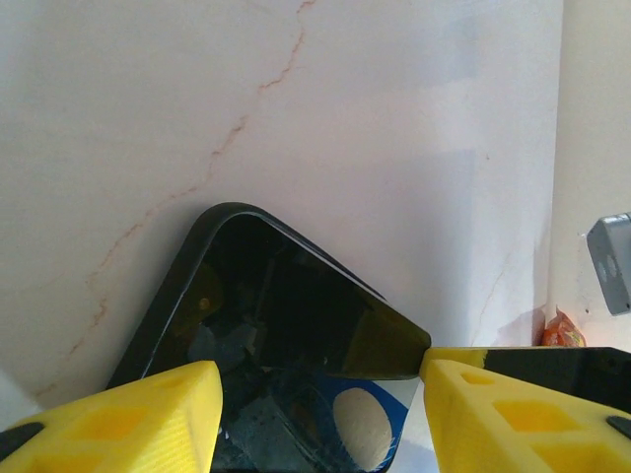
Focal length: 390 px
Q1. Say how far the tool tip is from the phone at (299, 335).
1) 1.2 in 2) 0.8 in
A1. 1)

